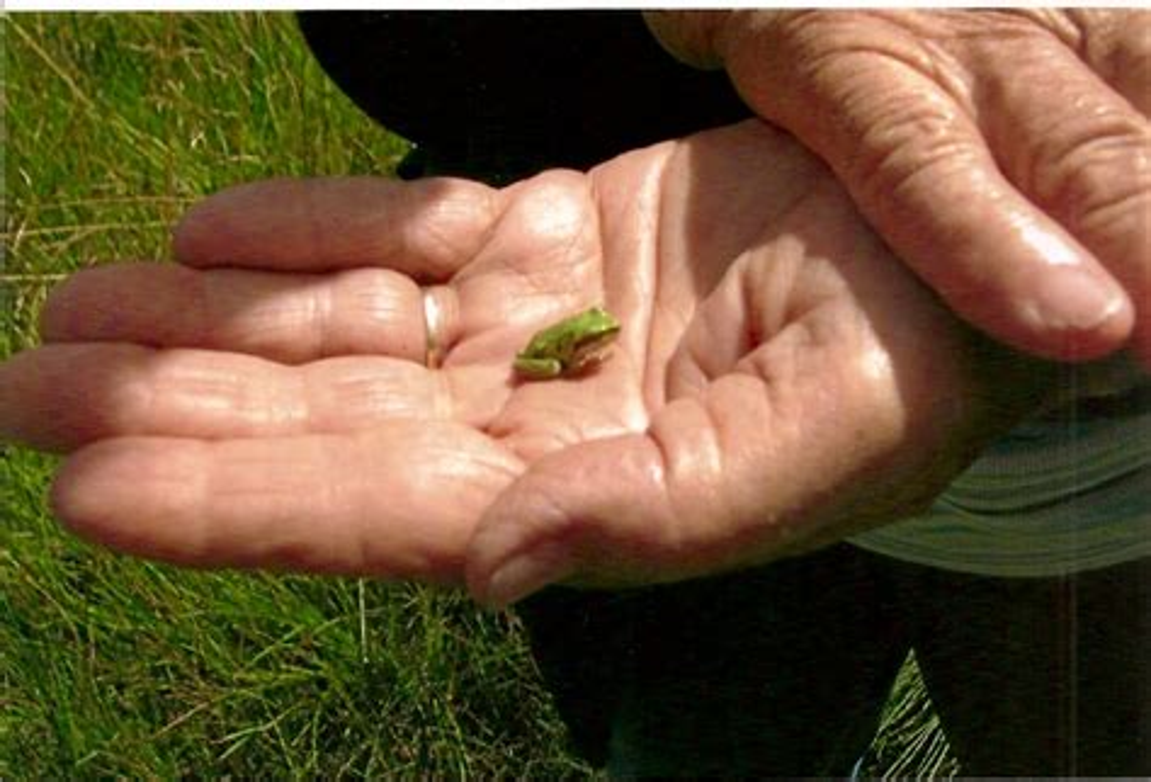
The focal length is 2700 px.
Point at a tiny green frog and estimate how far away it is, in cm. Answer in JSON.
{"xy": [569, 346], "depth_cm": 49.8}
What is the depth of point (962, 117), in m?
0.472
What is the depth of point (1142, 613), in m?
0.528
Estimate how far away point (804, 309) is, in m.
0.478
